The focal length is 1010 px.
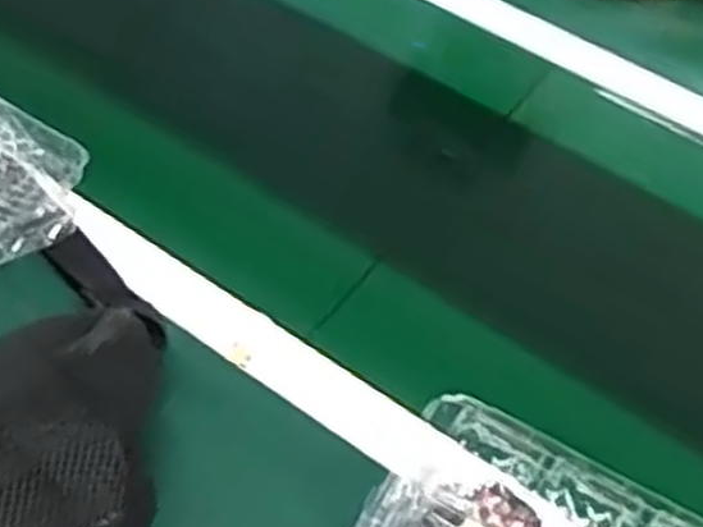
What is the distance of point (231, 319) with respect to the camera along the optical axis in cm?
62.6

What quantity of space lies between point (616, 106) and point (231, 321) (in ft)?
1.353

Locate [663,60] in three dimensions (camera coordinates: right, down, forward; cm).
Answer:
(27.3, -18.3, 97.9)

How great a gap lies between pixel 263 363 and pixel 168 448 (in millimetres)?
76

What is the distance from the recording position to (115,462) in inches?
18.30

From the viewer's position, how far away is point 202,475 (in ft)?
1.908

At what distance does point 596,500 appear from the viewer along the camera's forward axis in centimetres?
51.2

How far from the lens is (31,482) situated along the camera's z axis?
0.434 metres

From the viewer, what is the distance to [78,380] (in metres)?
0.466

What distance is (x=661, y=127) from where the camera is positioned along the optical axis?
0.863 metres

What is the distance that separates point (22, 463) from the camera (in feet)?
1.420

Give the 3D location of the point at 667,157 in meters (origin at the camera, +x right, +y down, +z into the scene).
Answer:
(0.245, -0.084, 0.867)

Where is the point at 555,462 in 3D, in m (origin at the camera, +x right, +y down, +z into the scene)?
(0.095, 0.097, 0.519)

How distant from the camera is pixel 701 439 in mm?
1154
